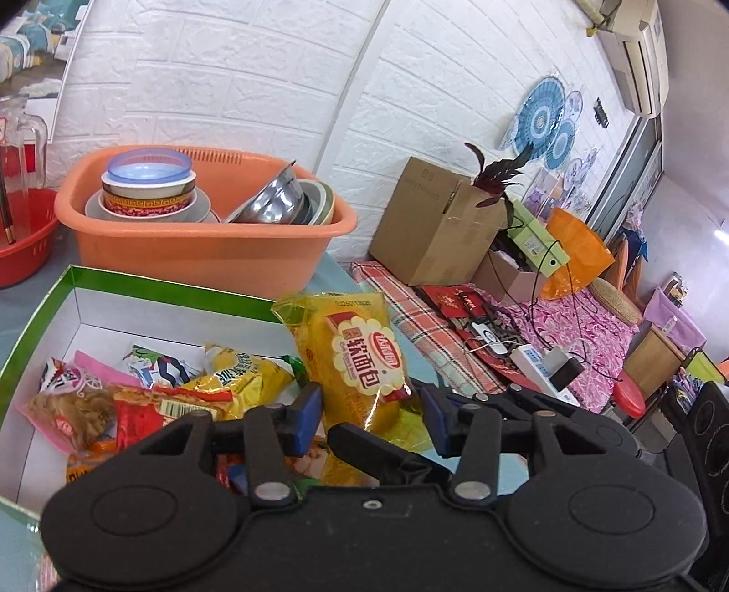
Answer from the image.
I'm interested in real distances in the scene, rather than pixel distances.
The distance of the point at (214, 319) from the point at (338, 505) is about 0.255 m.
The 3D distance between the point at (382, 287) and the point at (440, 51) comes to 0.503 m.
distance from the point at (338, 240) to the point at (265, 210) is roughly 0.433 m
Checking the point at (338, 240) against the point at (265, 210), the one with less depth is the point at (265, 210).
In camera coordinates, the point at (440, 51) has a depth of 0.510 m.
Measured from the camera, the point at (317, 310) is 0.150 m away.
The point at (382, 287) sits 0.677 m from the camera.
